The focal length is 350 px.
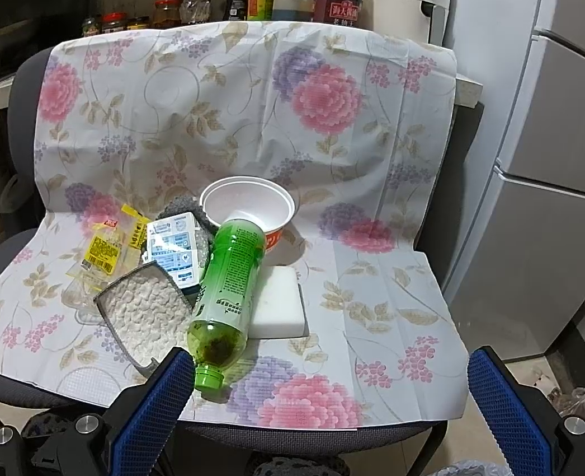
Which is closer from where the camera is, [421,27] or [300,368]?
[300,368]

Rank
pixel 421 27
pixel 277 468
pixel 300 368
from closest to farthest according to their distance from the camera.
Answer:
pixel 277 468
pixel 300 368
pixel 421 27

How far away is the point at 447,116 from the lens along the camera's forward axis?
492 millimetres

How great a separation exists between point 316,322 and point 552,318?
78.5 centimetres

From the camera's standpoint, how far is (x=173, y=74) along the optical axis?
1.589 feet

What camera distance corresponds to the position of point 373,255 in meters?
0.561

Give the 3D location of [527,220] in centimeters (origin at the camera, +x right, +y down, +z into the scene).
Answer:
(45.4, -3.9, 55.8)

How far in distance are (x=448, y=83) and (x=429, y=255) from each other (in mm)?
432

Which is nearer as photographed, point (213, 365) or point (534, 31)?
point (213, 365)

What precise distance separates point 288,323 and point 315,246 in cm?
20.9

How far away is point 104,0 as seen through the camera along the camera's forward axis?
76.3cm

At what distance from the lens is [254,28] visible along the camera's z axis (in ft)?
1.586

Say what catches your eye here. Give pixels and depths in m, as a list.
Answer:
- white foam block (279, 303): 0.411 m
- floral cloth (371, 322): 0.430 m
- green plastic bottle (229, 289): 0.367 m
- white paper bowl (248, 208): 0.576 m
- blue-and-white carton (173, 244): 0.419 m

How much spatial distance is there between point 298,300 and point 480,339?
0.636 m

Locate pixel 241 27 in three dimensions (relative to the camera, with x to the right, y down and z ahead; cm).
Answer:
(-9.1, -34.3, 48.4)

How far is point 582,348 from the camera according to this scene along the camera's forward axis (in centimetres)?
76.5

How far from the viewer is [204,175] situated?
571 millimetres

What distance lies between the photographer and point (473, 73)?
0.602 m
